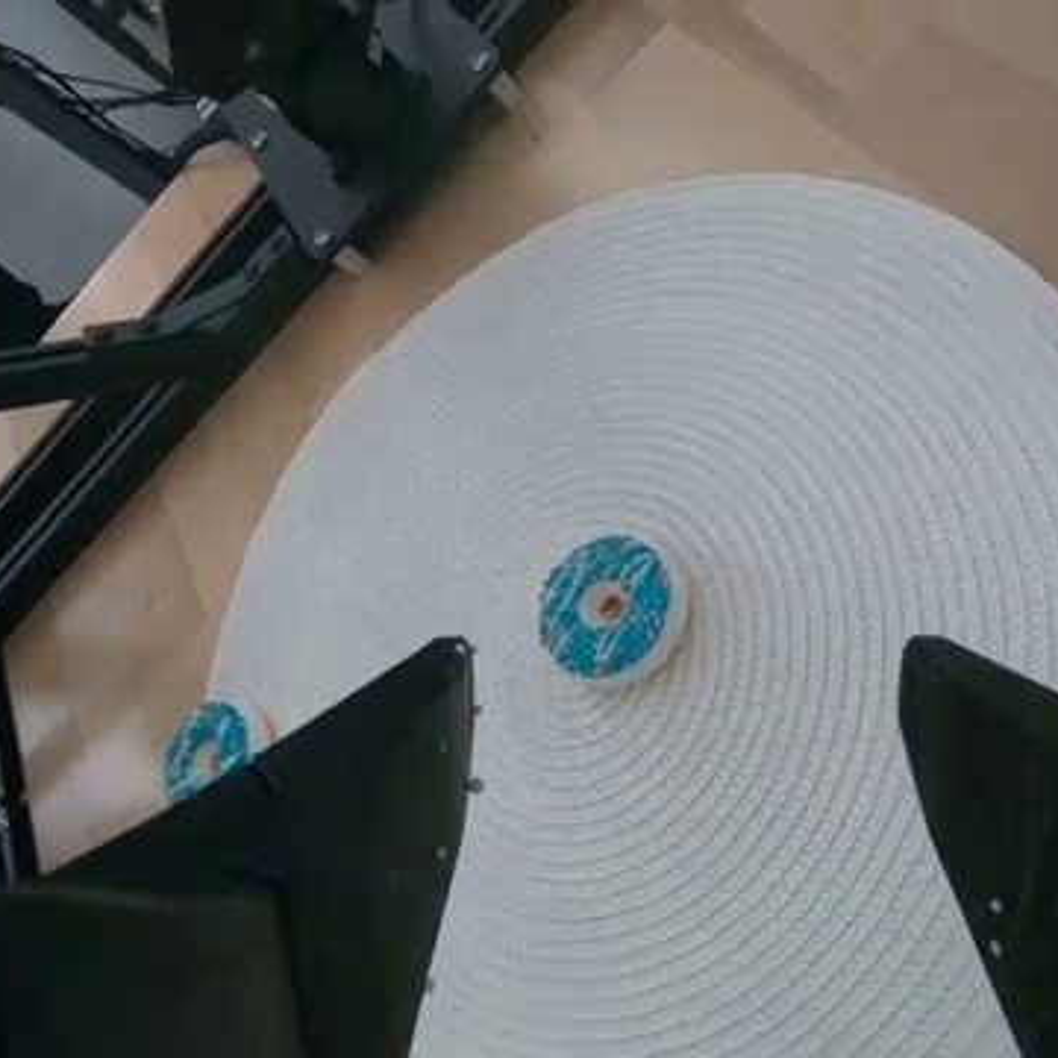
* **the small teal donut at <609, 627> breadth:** 4.7 centimetres
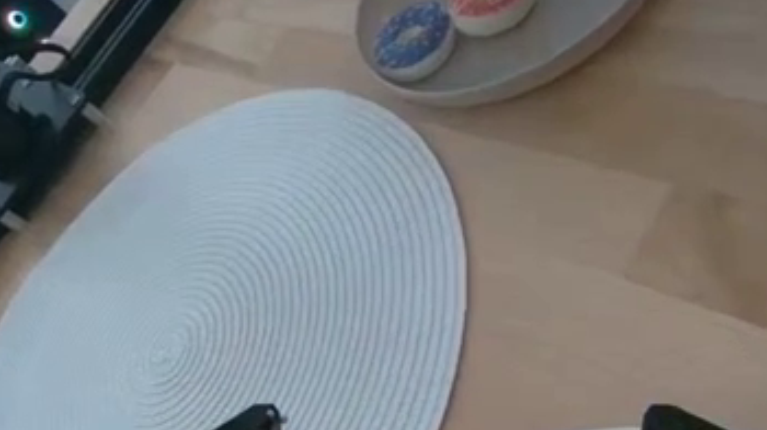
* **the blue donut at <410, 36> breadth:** 4.7 centimetres
